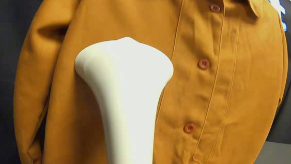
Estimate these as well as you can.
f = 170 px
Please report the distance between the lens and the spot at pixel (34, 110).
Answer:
0.190 m.
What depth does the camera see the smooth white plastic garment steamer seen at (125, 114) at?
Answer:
0.113 m.
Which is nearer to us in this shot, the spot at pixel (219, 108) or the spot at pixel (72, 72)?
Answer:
The spot at pixel (72, 72).
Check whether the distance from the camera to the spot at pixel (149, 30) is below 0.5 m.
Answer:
Yes.
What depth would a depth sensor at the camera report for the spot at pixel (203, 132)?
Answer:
0.219 m.
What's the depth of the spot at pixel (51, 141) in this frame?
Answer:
0.182 m.
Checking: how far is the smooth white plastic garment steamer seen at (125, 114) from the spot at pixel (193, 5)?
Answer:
0.198 m.
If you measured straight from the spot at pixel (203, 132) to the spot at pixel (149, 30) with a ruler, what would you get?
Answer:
0.174 m.
